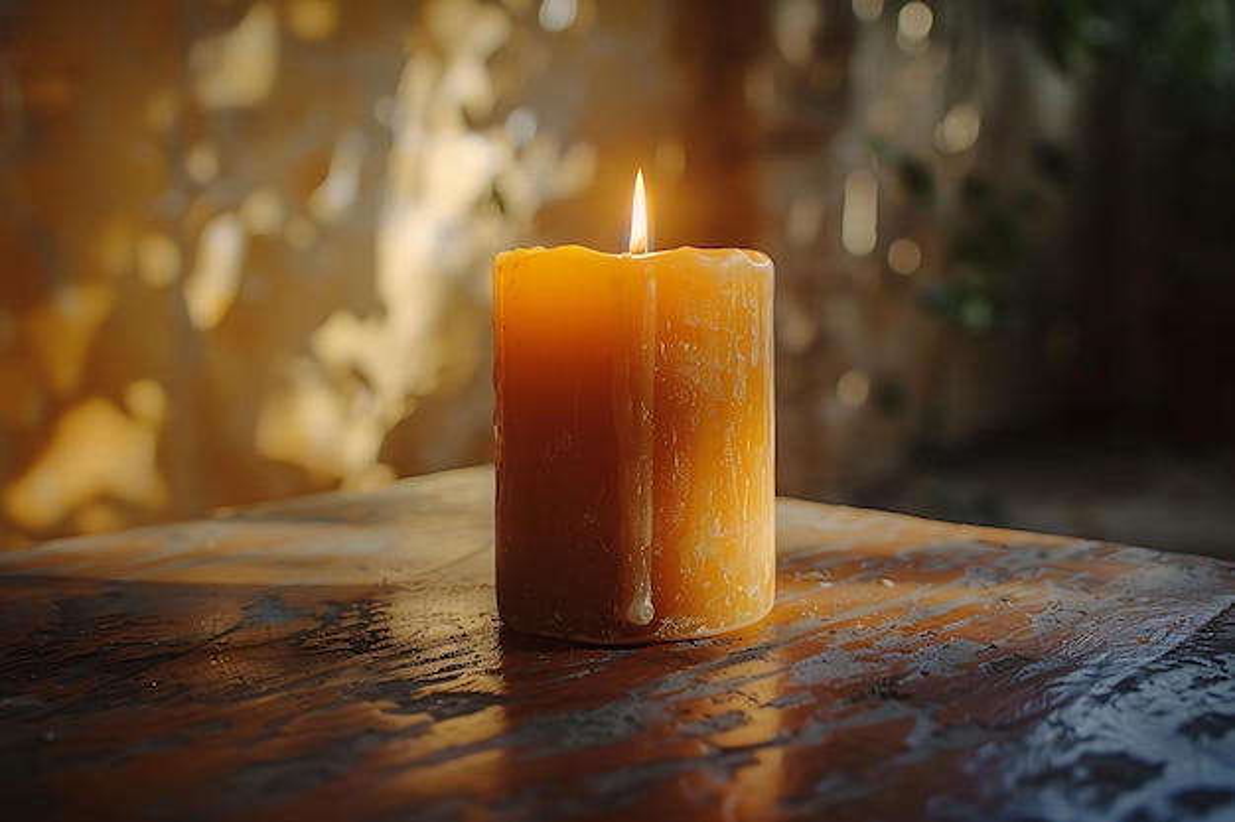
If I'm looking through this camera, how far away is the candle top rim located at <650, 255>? 44.3 centimetres.
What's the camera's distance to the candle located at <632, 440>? 44.4 centimetres.
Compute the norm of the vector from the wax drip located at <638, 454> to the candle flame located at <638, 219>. 6.1 centimetres.
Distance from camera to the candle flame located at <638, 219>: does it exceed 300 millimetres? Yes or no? Yes.
